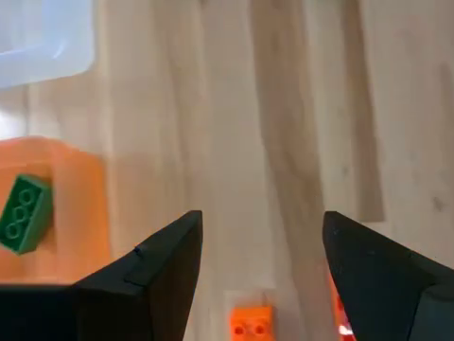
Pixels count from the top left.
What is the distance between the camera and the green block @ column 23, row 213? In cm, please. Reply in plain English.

Looking through the camera, the green block @ column 23, row 213 is about 26.4 cm away.

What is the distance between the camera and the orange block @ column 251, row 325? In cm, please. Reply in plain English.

Looking through the camera, the orange block @ column 251, row 325 is about 22.8 cm away.

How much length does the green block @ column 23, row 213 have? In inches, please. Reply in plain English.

The estimate for the length of the green block @ column 23, row 213 is 2.7 in.

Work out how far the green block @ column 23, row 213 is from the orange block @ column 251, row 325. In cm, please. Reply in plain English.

The green block @ column 23, row 213 and the orange block @ column 251, row 325 are 21.5 cm apart.

